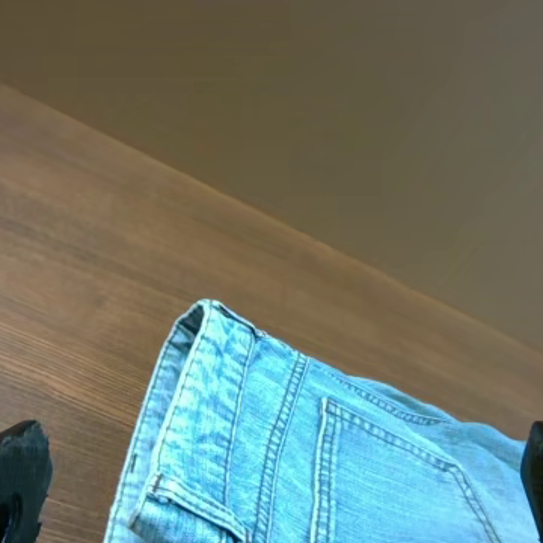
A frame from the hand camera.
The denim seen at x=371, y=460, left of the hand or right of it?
right
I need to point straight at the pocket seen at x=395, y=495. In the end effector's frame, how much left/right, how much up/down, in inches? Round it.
Move 3 in to the right and 9 in down.
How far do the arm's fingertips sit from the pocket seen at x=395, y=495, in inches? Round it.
I estimate 11 in.
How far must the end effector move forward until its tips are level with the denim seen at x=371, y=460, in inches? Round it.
8 in in the pointing direction.
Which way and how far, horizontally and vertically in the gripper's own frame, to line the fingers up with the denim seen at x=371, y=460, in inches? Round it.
Aligning the claw with the denim seen at x=371, y=460 in the gripper's frame takes 2 in to the right and 8 in down.
